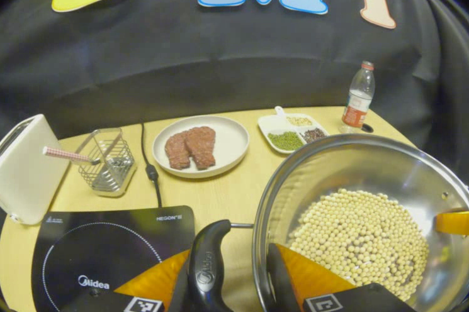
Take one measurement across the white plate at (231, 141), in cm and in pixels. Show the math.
True size ≈ 22.2 cm
Edges: (152, 150), (248, 143)
Size in the image = √((248 - 152)² + (150 - 143)²) = 96 px
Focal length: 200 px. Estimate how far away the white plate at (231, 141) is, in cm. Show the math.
Depth = focal length · true size / size in the image = 200 · 22.2 / 96 = 46.2 cm
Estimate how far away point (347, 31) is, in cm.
42.7
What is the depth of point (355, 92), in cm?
41.4
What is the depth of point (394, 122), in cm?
72.7
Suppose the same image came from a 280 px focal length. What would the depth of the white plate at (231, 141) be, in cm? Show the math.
Depth = focal length · true size / size in the image = 280 · 22.2 / 96 = 64.8 cm
